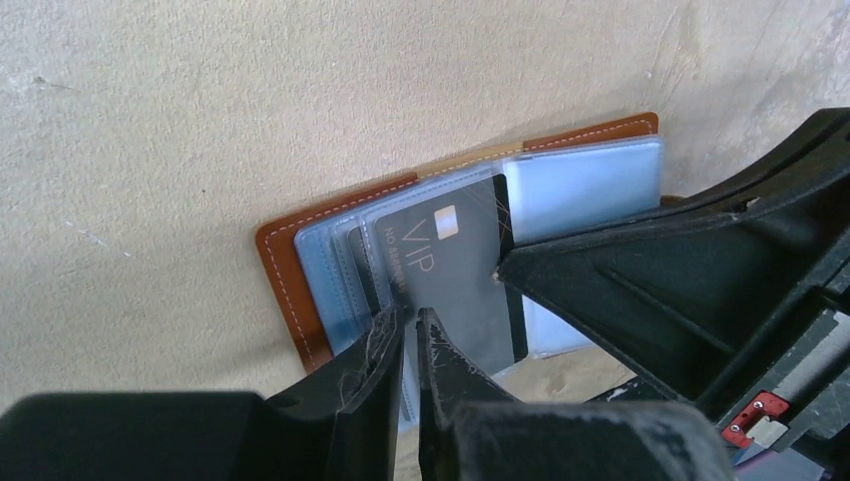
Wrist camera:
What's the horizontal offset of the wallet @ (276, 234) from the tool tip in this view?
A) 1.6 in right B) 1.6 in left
B) 1.6 in left
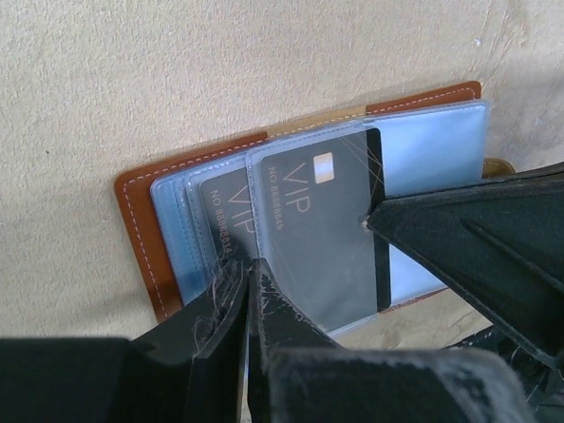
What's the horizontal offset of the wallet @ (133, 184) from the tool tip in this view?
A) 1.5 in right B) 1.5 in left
B) 1.5 in left
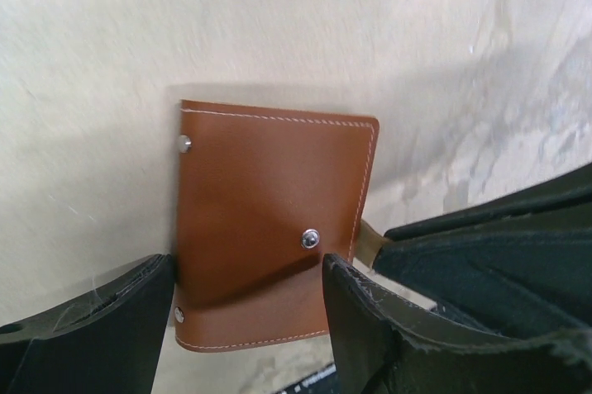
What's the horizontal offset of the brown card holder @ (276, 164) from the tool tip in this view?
0.5 in right
